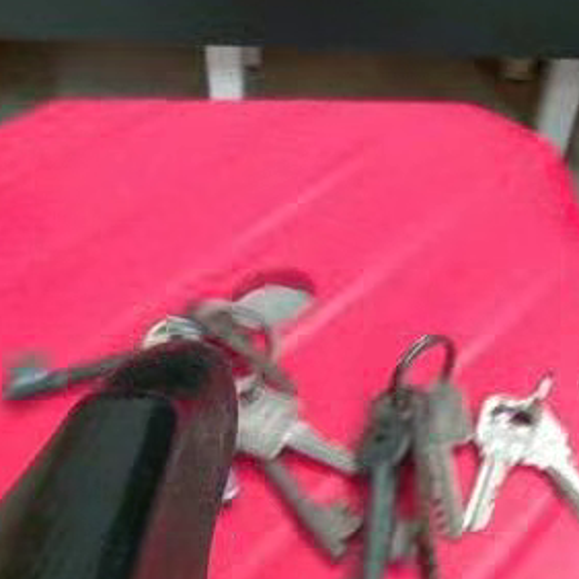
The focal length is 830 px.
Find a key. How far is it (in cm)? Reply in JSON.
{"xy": [329, 522], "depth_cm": 22.6}
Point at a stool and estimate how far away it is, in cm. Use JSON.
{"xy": [91, 214], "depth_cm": 31.0}
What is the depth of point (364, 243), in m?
0.309
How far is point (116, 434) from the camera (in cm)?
6.9
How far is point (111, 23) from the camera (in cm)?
82.0
